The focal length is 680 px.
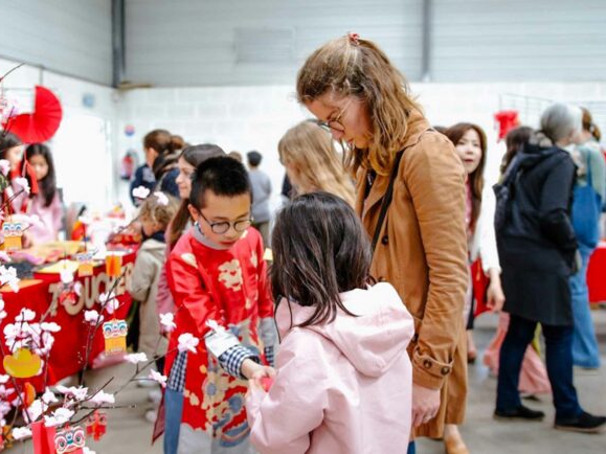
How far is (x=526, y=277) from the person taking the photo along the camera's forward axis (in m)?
3.03

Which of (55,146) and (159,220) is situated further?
(55,146)

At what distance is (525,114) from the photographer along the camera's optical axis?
24.6 ft

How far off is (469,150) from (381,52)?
1.78 metres

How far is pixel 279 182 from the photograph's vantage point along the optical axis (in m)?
7.98

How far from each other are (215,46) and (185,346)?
7.27 metres

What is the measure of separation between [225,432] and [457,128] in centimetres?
195

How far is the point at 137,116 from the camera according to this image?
327 inches

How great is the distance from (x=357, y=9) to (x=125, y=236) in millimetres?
5103

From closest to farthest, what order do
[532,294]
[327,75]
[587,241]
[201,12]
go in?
1. [327,75]
2. [532,294]
3. [587,241]
4. [201,12]

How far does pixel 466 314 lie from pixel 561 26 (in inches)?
224

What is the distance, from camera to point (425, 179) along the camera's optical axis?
4.54 ft

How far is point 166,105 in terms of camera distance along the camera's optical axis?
27.0 feet

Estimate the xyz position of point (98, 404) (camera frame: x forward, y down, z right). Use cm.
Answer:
(134, 35, -41)

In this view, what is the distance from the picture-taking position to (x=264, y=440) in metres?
1.24

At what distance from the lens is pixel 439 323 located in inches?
55.0

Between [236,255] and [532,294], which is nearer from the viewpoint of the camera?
[236,255]

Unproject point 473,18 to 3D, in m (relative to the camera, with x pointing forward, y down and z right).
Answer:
(7.80, -2.35, 1.92)

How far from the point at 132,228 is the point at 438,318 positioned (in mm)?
2643

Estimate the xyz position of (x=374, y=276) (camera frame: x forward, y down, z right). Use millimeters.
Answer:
(1520, 110, 157)

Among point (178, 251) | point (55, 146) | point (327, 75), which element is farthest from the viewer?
point (55, 146)

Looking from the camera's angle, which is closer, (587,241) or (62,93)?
(587,241)

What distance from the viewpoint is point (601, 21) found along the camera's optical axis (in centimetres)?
764
